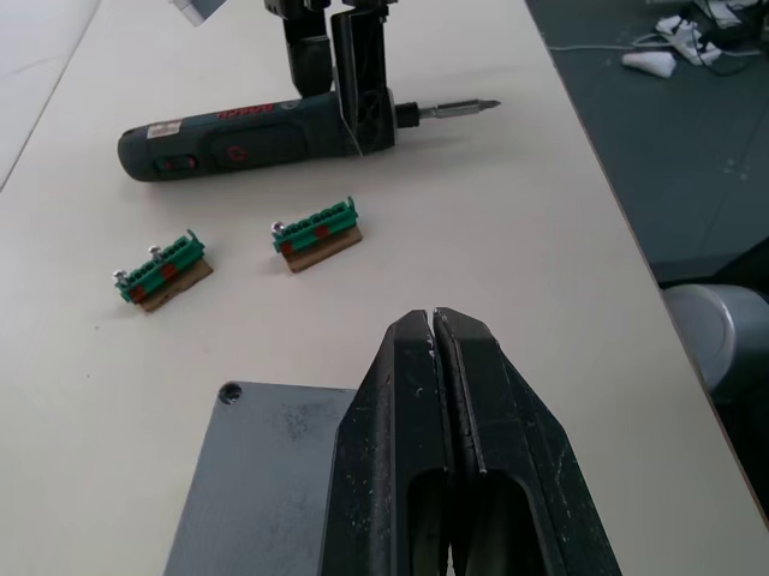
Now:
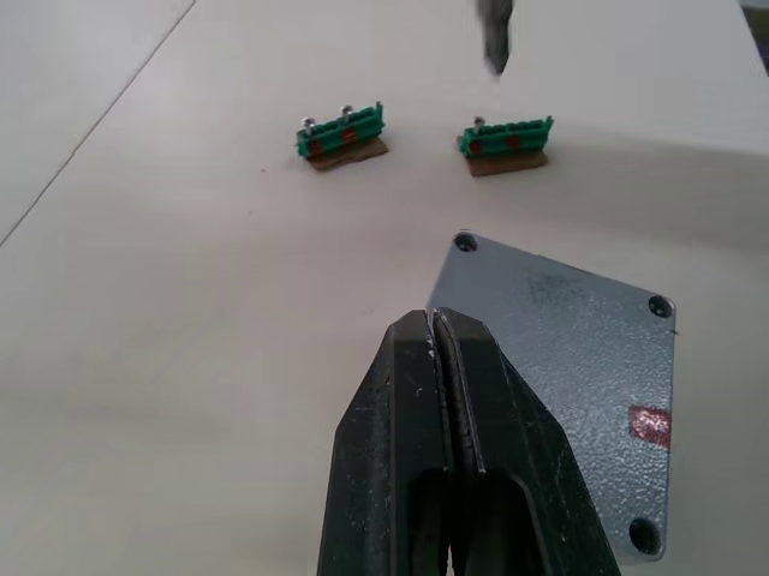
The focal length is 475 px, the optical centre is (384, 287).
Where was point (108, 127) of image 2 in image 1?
out of view
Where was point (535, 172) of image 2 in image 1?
[353, 249]
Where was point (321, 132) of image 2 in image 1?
[139, 277]
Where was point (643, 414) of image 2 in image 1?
hidden
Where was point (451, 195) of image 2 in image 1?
[276, 298]
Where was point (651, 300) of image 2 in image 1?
hidden
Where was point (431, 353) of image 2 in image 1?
on the gripper
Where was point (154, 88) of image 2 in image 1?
out of view
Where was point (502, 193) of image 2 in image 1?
[324, 281]
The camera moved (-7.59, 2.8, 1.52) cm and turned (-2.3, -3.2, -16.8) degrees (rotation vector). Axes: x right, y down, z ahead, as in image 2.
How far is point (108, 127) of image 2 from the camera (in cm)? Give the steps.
Same point in image 1: out of view, so can't triangulate
Estimated depth ≈ 26.2 cm
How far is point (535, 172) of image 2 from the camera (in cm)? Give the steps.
Same point in image 1: (353, 249)
Lens distortion: small
With the camera's turn undone = (353, 249) rotated by (2.3, 3.2, 16.8) degrees = (394, 227)
Disparity in x = 394 - 535 = -141 px
Pixels from centre = 394 - 384 = 10 px
Depth = (focal length × move right - pixels from centre × move ahead) / disparity = (475 × (-7.59) - 10 × 1.52) / (-141) = (-3605.25 - 15.2) / (-141) = -3620.45 / (-141) = 25.7 cm
